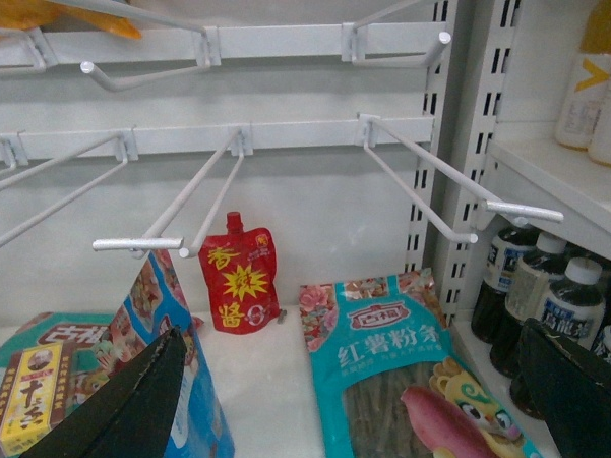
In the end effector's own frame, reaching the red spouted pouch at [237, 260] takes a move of 10.3 centimeters left, 20.2 centimeters down and 37.4 centimeters forward.
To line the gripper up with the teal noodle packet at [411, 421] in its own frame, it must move 26.5 centimeters down.
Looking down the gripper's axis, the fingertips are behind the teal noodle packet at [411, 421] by 17.9 centimeters.
